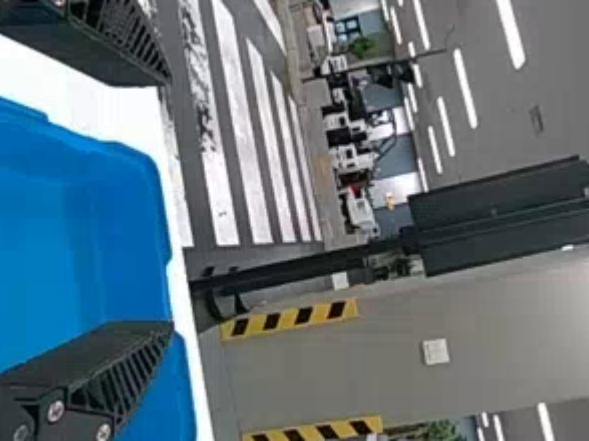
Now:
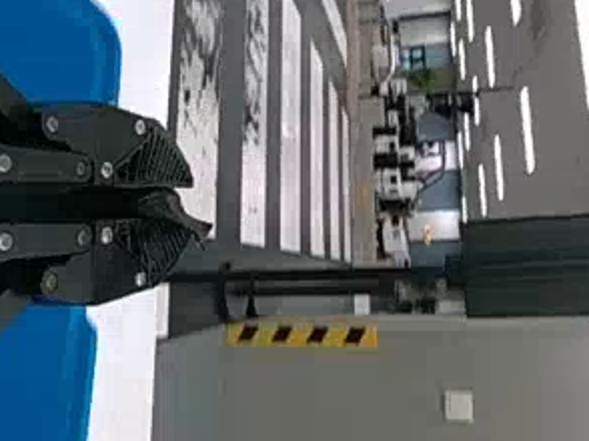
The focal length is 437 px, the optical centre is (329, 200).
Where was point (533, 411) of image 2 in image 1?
[497, 343]
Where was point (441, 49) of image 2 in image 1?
[375, 16]
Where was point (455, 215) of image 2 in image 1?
[414, 176]
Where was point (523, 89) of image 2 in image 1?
[456, 50]
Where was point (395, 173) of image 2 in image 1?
[350, 147]
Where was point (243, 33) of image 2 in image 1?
[182, 47]
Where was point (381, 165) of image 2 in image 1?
[335, 143]
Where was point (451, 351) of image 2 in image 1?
[422, 306]
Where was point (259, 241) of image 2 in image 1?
[234, 242]
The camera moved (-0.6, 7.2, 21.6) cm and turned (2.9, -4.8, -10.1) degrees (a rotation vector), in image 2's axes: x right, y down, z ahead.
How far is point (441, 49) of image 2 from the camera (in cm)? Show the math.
In image 1: (375, 16)
Lens distortion: small
Corrected for the turn = (375, 16) rotated by (-2.9, 4.8, 10.1) degrees = (441, 53)
Parallax in y = 53 - 49 = 4 px, too small to triangulate
Depth by eye ≈ 861.9 cm
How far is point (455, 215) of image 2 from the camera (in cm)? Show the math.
In image 1: (414, 176)
Lens distortion: small
Corrected for the turn = (414, 176) rotated by (-2.9, 4.8, 10.1) degrees = (453, 217)
Parallax in x = 453 - 455 = -2 px, too small to triangulate
Depth by eye ≈ 1005.8 cm
